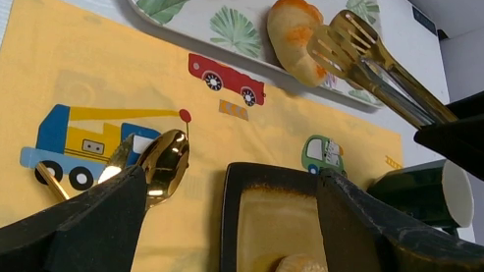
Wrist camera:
Q1. I need to know whether the green cup near (429, 191) is less than 0.7 meters from the hand's fingertips. Format: JSON
A1. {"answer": true}

